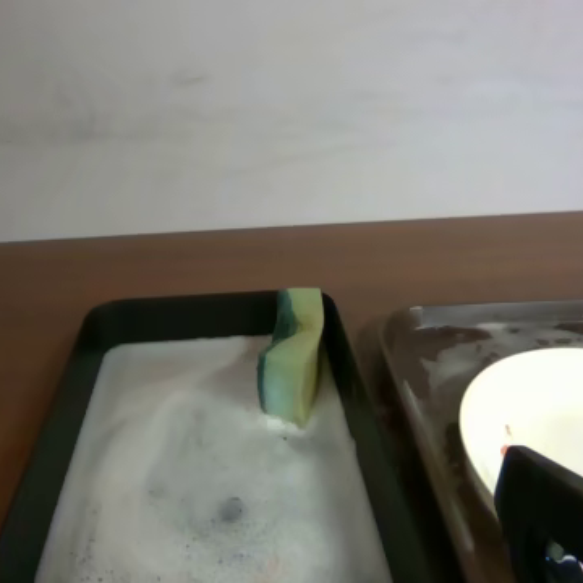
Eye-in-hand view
Q1. Please work out how wide the soapy green sponge at [290, 357] is.
A1. 3.5 cm

Q2. Length of the straight line joining the dark tray at [433, 334] and the soapy green sponge at [290, 357]?
A2. 15.6 cm

